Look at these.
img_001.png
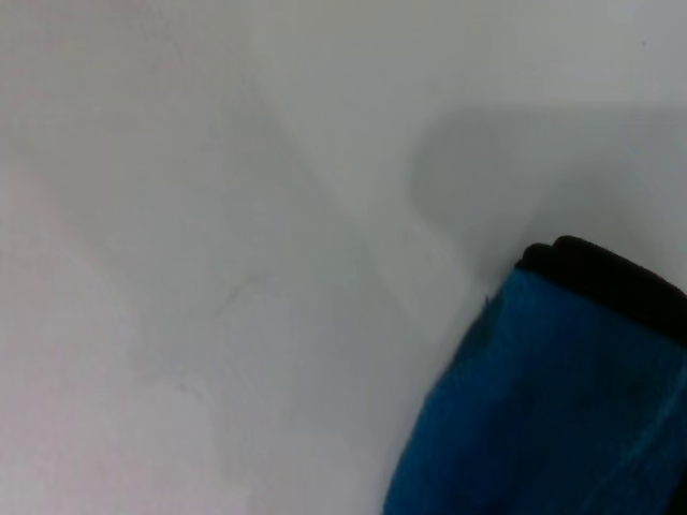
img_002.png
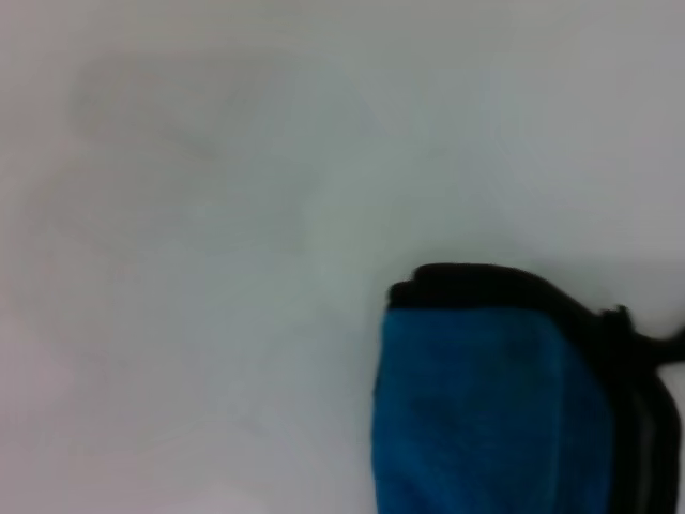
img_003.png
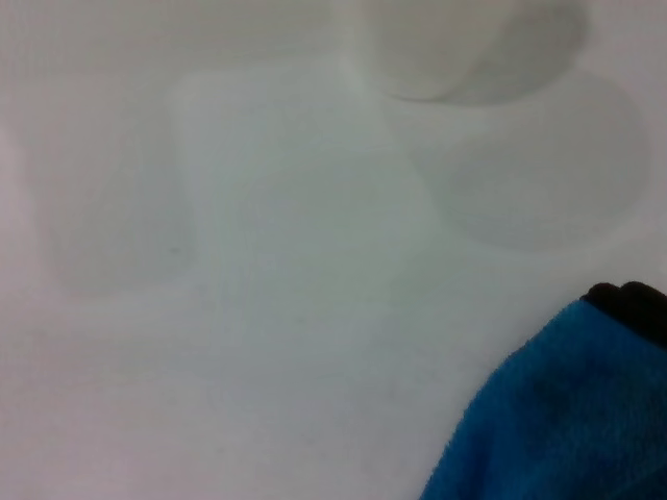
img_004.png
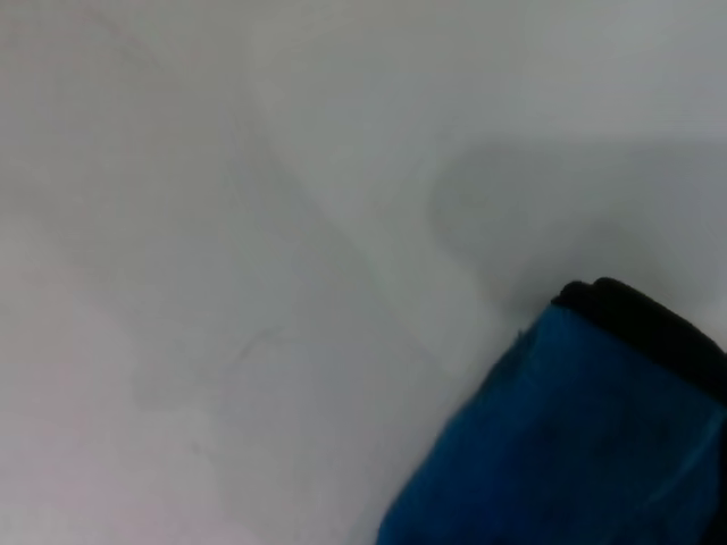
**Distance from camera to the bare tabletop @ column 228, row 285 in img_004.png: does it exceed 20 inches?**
nope

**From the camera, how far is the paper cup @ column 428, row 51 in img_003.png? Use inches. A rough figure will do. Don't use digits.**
nine inches

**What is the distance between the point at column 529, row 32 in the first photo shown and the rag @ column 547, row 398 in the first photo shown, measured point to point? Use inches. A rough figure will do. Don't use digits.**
five inches

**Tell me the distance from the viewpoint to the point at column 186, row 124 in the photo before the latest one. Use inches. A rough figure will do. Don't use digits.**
nine inches

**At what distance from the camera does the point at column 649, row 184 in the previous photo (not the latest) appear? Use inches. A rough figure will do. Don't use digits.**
nine inches

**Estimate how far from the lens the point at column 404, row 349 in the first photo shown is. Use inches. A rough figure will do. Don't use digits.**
eight inches

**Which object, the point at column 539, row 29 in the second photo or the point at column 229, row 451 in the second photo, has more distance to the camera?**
the point at column 539, row 29 in the second photo

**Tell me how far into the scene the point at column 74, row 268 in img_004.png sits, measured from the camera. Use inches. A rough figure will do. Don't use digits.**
seven inches

